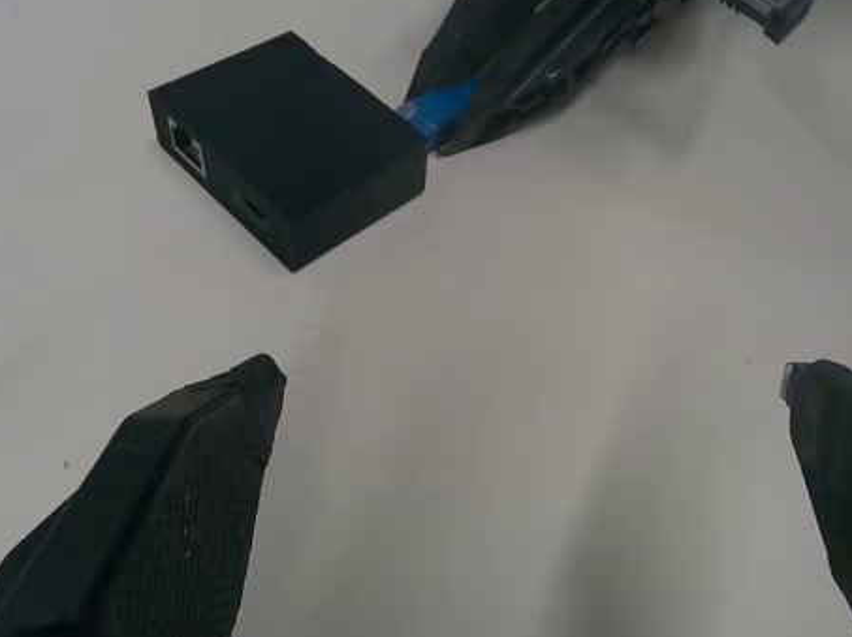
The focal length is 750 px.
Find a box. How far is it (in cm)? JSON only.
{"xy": [288, 147], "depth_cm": 17.5}
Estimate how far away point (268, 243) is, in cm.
17.7
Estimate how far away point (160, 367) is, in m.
0.16
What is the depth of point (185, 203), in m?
0.18
